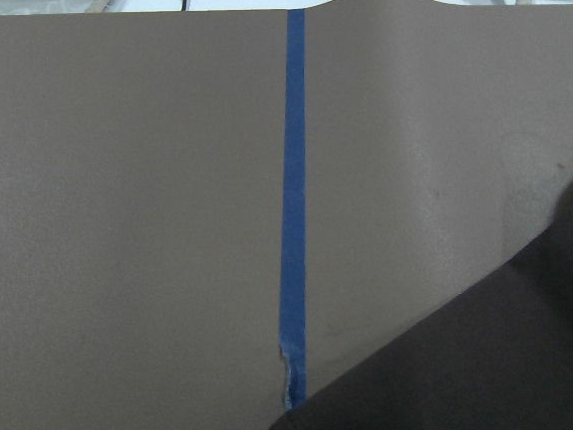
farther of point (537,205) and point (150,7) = point (150,7)
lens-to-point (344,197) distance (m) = 0.21
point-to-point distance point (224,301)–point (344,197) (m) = 0.07
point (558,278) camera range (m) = 0.18
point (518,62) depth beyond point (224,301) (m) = 0.06
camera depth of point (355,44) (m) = 0.26
